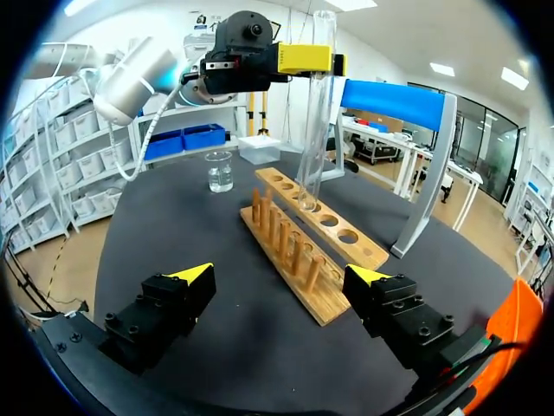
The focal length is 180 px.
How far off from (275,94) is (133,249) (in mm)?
2568

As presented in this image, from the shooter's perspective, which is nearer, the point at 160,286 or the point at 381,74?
the point at 160,286

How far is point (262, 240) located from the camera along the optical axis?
0.878 ft

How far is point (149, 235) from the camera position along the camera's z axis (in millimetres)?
274

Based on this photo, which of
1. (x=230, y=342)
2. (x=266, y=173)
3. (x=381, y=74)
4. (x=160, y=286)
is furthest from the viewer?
(x=381, y=74)

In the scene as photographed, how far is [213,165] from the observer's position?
1.243ft

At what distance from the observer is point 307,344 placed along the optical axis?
0.485 feet

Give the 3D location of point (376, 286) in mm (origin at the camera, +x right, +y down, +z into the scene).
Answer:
(52, 45, 81)

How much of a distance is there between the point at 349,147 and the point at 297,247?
2.98 meters

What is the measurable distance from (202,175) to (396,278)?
0.53 meters

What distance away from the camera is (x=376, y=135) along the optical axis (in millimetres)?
1618

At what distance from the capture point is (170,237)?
0.906 ft

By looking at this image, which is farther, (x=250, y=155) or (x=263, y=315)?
(x=250, y=155)

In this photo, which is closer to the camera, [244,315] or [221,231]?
[244,315]

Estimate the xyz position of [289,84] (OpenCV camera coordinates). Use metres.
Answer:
(0.130, -1.706, 2.261)

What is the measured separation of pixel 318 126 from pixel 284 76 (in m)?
0.10

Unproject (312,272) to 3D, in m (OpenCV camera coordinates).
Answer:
(0.032, 0.071, 0.173)

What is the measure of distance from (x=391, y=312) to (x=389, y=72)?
5.33 m

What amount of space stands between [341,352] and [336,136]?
0.47 metres

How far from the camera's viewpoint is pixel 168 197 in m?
0.39

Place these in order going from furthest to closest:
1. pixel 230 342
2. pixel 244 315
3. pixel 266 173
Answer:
pixel 266 173 > pixel 244 315 > pixel 230 342

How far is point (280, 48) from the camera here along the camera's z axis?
102 millimetres

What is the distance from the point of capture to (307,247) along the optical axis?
0.851ft
